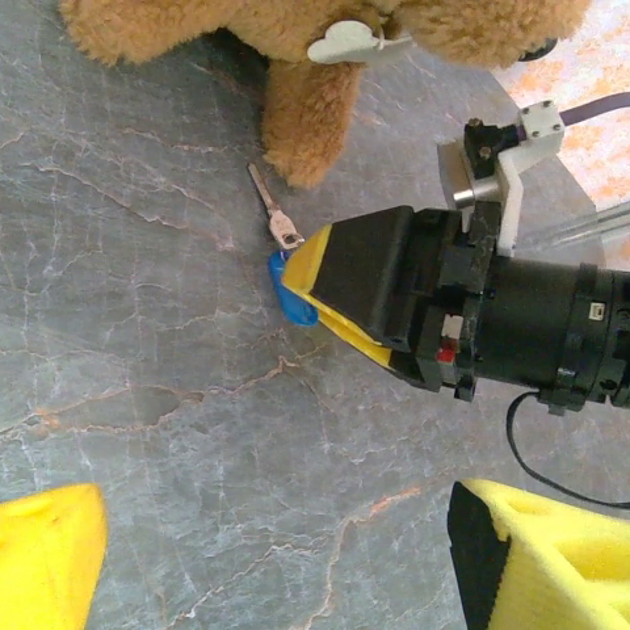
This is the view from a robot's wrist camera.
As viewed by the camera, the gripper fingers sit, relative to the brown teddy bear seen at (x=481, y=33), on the left.
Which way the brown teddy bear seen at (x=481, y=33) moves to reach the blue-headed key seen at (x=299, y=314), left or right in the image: left.
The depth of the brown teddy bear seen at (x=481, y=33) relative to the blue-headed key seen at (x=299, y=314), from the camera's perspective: closer.
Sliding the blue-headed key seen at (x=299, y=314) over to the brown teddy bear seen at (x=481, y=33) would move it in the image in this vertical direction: up.
